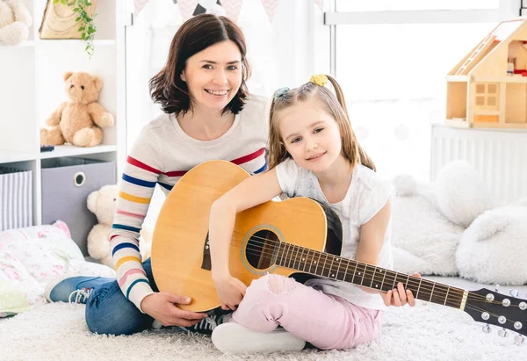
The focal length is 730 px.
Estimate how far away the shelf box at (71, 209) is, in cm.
266.0
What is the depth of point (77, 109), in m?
2.75
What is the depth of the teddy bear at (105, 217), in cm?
266.0
